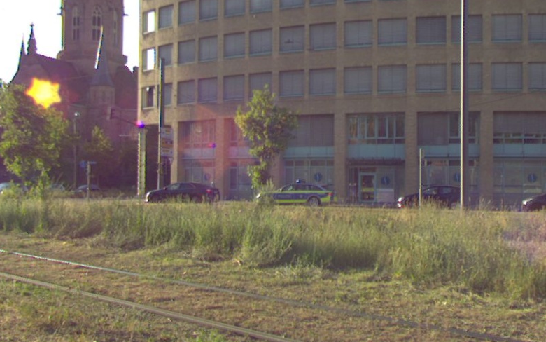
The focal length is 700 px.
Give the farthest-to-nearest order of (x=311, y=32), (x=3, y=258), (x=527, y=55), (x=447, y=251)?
(x=311, y=32) → (x=527, y=55) → (x=3, y=258) → (x=447, y=251)

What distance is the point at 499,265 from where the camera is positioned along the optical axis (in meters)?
9.81

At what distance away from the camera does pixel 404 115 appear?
53.0 meters

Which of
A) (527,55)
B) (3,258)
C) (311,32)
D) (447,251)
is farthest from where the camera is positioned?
(311,32)

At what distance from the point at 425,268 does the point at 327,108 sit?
148ft

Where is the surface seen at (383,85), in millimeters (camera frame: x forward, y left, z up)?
(53118, -8479, 6344)

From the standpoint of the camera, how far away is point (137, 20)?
67.0 m

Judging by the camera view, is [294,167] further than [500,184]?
Yes

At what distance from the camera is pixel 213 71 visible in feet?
196

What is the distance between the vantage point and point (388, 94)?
52829mm

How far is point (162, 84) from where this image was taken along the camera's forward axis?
57.5 meters

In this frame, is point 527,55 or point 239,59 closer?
point 527,55

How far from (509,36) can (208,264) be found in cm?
4539

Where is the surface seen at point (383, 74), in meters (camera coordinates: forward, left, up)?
(53.15, -8.45, 7.16)

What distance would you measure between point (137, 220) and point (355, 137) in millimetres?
45741

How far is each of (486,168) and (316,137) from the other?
13.2 metres

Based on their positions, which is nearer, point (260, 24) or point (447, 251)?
point (447, 251)

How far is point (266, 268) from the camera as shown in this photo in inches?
430

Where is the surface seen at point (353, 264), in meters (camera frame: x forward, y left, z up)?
(10.99, -1.28, -1.43)

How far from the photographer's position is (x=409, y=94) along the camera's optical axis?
5236 cm

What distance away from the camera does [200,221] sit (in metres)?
13.5

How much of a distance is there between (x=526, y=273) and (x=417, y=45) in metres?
45.4

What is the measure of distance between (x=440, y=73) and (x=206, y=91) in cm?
2018
